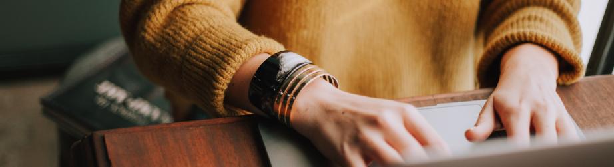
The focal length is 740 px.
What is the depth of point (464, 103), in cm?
75.6
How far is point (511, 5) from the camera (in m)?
0.924
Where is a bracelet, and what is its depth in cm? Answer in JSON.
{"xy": [283, 83], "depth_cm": 71.7}
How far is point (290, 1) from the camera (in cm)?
90.0
